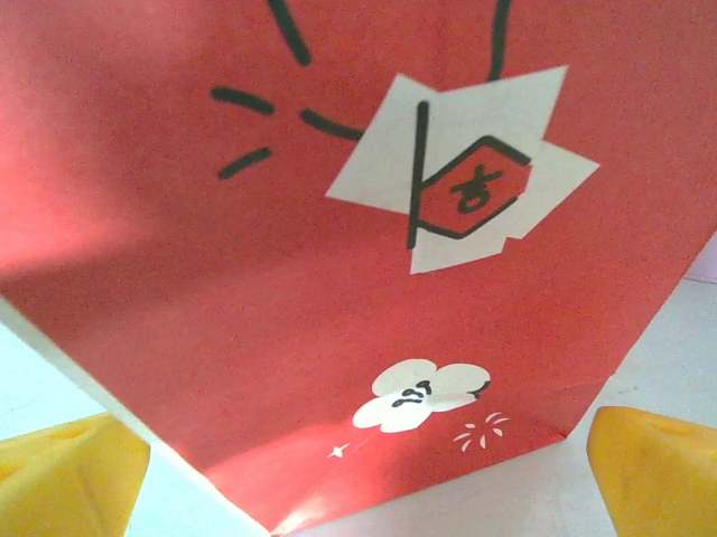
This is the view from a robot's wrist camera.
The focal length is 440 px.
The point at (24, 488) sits 6.4 cm from the camera.
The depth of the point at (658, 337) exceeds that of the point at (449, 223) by 11.4 cm.
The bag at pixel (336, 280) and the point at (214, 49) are 3.5 cm apart.
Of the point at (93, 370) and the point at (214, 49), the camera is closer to the point at (214, 49).
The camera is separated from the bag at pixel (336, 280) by 6.4 cm.
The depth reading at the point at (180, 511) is 15.3 cm.
